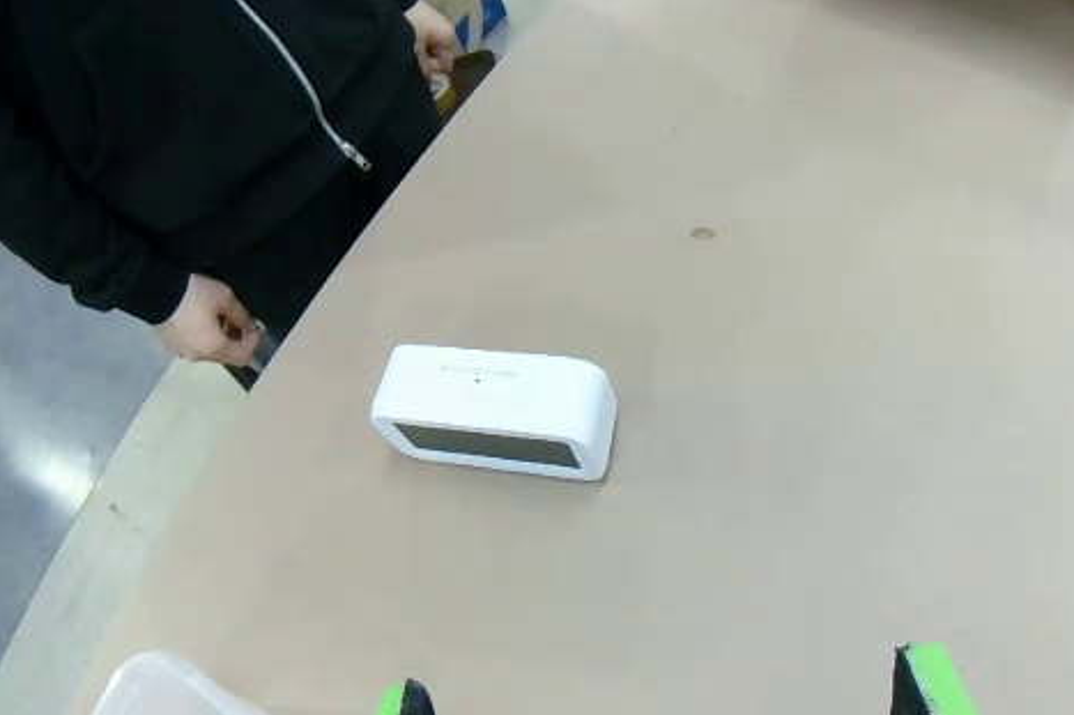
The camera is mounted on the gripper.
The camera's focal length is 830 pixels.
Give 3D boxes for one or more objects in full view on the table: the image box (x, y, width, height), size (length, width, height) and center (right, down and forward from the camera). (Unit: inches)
white rectangular device: [370, 345, 246, 135]; [5.3, 2.2, 2.8]; [-0.7, 1.5, 19.3] in

